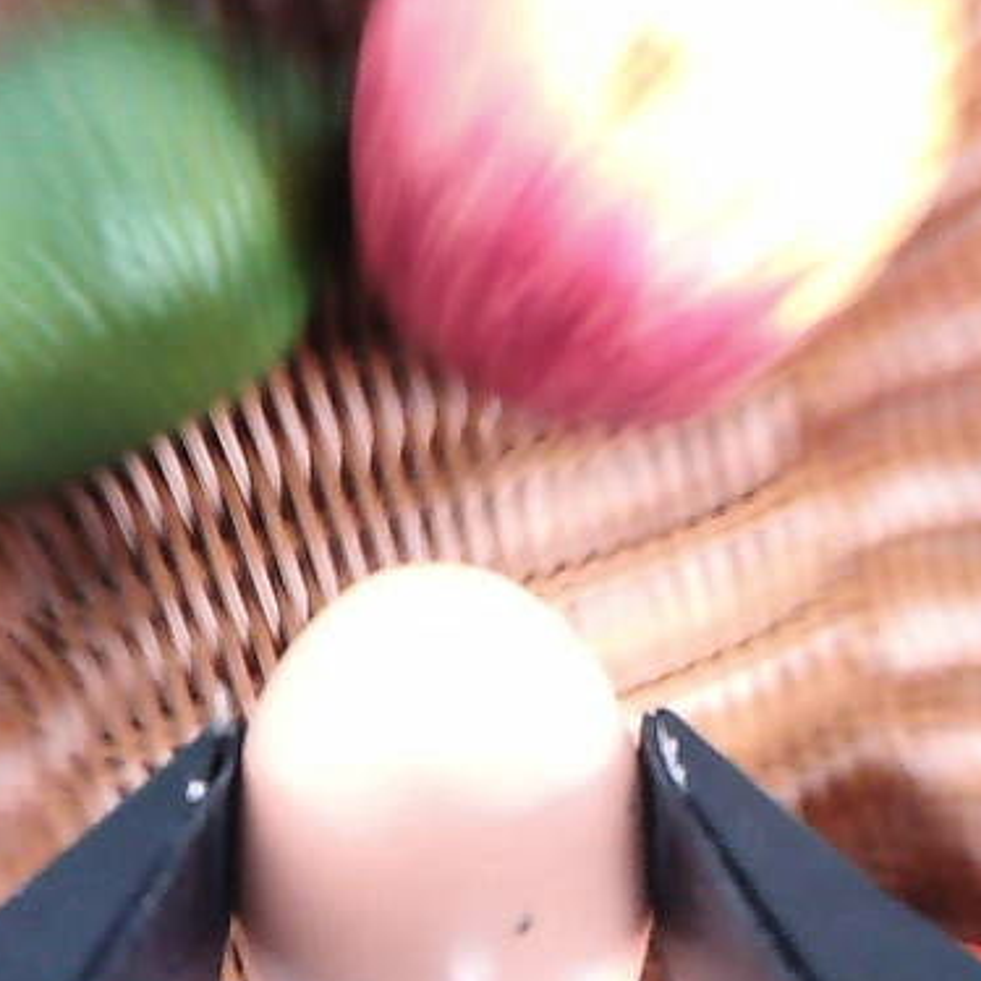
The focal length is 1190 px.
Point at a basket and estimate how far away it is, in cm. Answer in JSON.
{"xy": [937, 576], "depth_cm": 18.2}
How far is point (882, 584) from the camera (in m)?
0.192
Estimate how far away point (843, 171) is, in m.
0.135
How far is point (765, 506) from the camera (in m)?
0.200
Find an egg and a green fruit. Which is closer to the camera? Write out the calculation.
Egg: at (446, 914), depth ≈ 10.3 cm
Green fruit: at (48, 255), depth ≈ 14.4 cm
Comparison: 10.3 < 14.4
Answer: egg
